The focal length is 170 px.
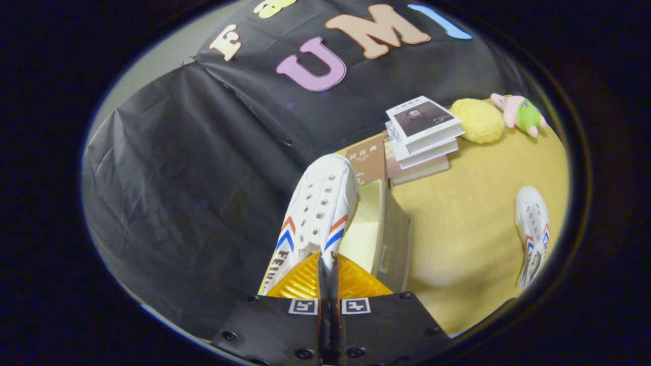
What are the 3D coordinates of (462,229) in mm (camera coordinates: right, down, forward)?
(271, 93, 250)

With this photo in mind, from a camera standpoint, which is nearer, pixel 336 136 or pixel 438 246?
pixel 438 246

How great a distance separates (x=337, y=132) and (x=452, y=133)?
670mm

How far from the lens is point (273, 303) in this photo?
0.062 m

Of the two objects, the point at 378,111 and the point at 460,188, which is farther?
the point at 378,111

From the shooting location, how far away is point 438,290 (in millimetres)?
200

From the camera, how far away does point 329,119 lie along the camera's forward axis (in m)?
0.834

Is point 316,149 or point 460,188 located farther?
point 316,149

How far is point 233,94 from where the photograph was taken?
752 mm

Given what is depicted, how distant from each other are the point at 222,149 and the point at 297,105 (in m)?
0.494

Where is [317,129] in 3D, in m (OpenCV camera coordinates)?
(-0.070, -0.392, 0.899)

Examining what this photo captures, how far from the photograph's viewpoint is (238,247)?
2.295ft

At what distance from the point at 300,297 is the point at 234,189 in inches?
32.98

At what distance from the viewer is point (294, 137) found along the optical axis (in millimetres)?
950

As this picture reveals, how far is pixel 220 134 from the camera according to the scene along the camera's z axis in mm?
739

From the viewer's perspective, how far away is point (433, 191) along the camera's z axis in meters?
0.354

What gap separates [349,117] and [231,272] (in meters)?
1.087

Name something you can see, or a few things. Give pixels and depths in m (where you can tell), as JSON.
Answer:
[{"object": "open storage box", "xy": [388, 236], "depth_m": 0.209}, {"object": "yellow table", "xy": [467, 243]}, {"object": "white shoe", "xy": [316, 213]}]
